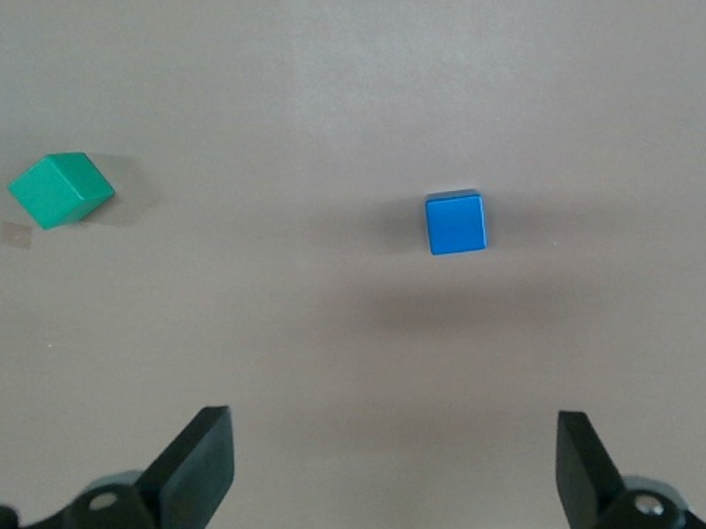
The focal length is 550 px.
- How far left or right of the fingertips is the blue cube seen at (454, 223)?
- Approximately 30 millimeters to the right.
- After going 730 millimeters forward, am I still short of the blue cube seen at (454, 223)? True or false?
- False.
